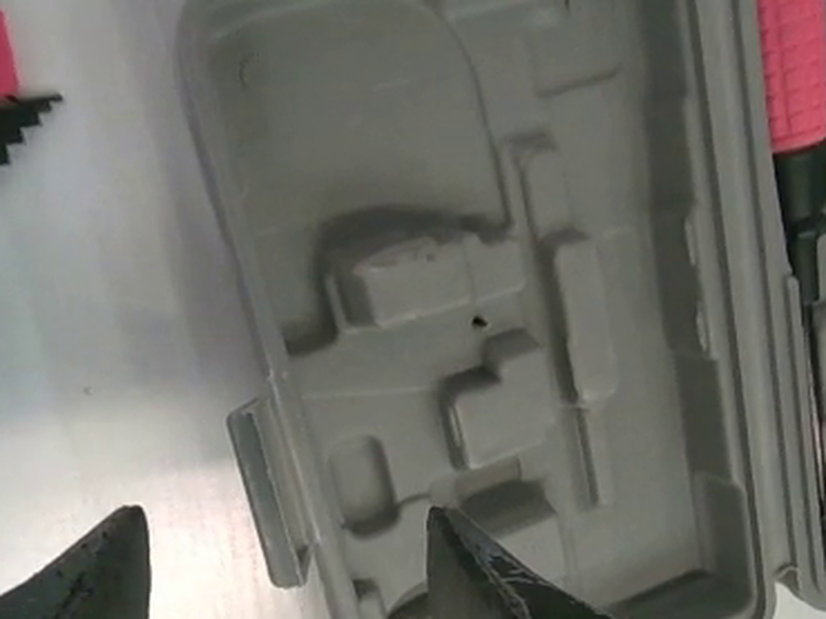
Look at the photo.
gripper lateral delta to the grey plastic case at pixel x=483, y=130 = right 4.7cm
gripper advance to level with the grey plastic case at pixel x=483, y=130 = 10.3cm
